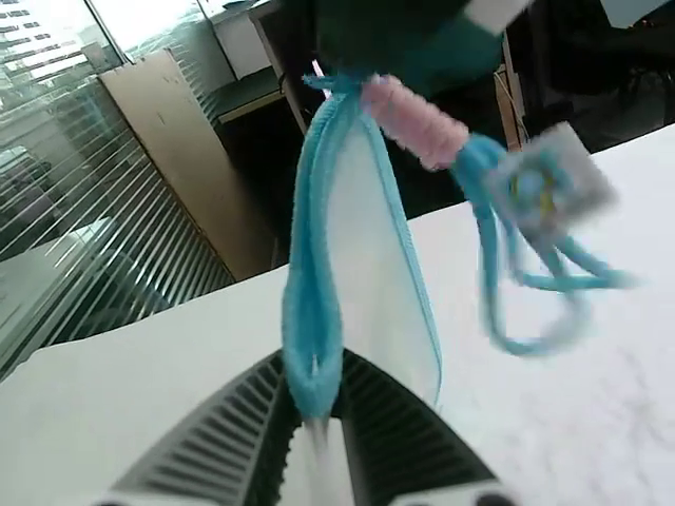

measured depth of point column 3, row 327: 0.73 metres
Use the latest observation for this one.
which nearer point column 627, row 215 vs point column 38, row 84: point column 627, row 215
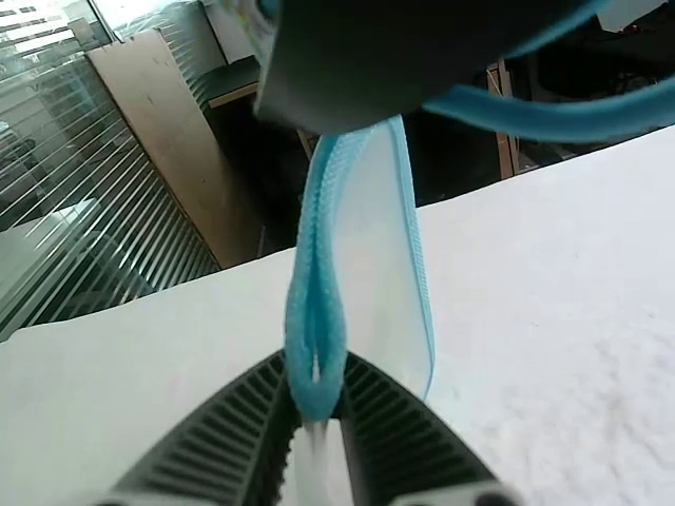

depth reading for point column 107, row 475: 0.35 metres
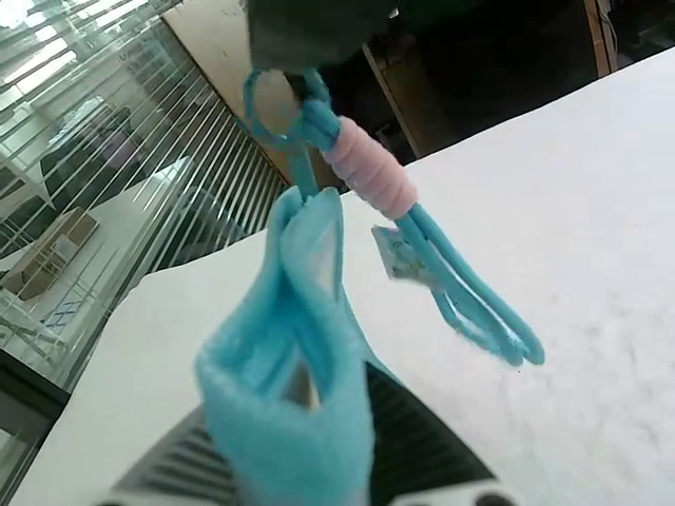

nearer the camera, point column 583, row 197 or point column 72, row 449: point column 583, row 197
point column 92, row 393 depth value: 0.40 metres
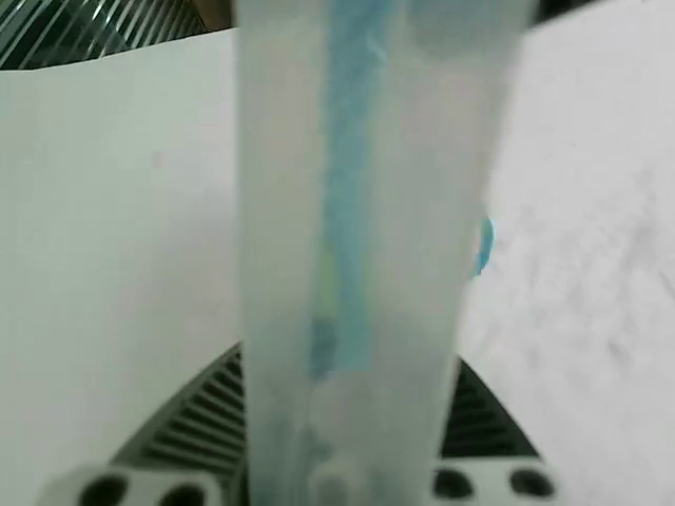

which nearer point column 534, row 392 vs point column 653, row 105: point column 534, row 392
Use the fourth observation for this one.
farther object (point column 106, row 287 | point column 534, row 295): point column 106, row 287
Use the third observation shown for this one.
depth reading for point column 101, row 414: 0.38 metres
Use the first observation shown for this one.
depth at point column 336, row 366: 0.12 metres
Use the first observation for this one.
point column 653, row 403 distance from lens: 0.26 metres
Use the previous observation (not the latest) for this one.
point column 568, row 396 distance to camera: 0.22 metres
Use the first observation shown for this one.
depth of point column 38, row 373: 0.57 metres
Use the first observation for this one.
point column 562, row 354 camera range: 0.31 metres
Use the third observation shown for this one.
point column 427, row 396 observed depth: 0.26 metres
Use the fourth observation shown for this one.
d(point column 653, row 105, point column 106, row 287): 0.40 metres
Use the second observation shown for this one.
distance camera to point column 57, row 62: 1.06 metres
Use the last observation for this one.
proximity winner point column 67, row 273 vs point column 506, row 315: point column 506, row 315
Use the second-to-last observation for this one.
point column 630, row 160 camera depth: 0.29 metres
